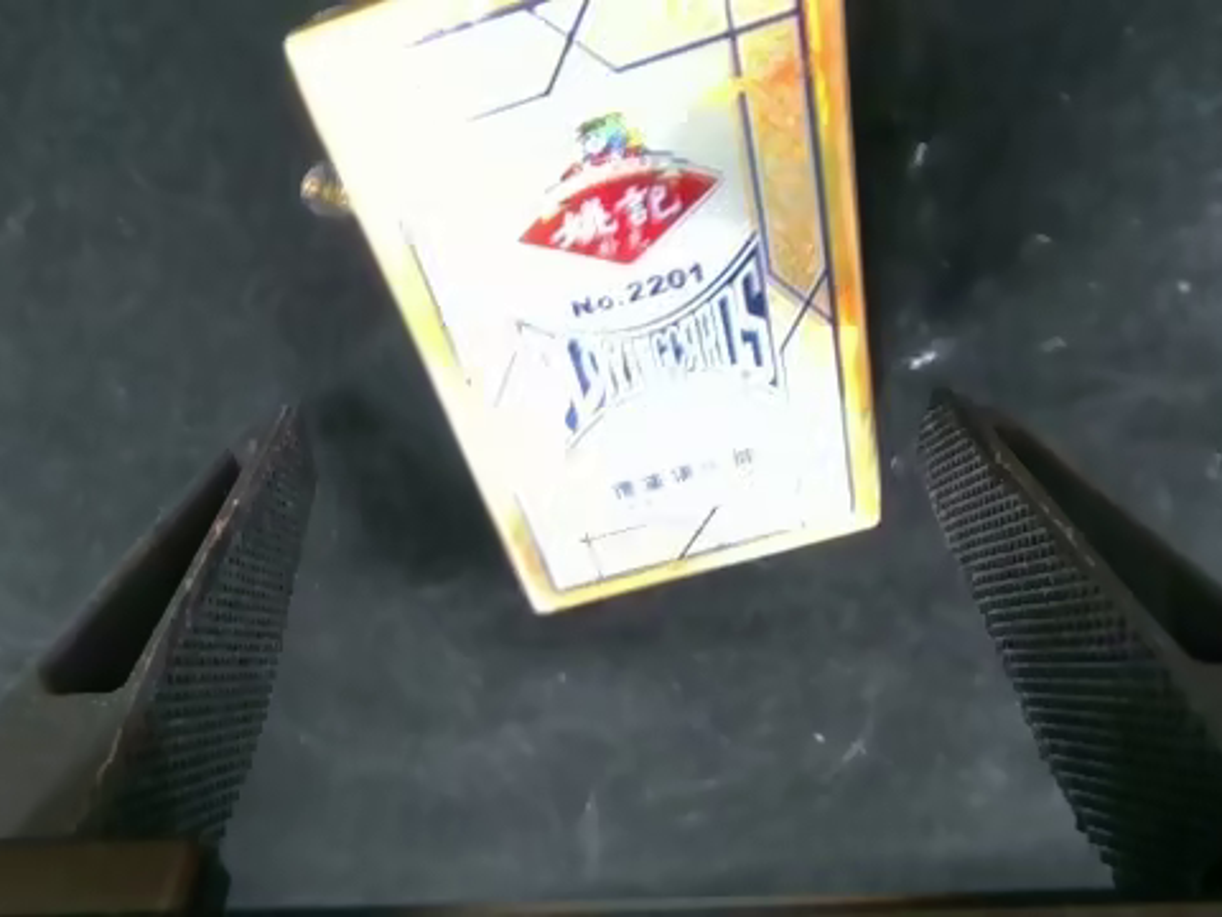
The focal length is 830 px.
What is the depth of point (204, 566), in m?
0.089
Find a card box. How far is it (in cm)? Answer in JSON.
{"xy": [604, 281], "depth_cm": 10.9}
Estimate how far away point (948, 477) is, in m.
0.118
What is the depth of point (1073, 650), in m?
0.088
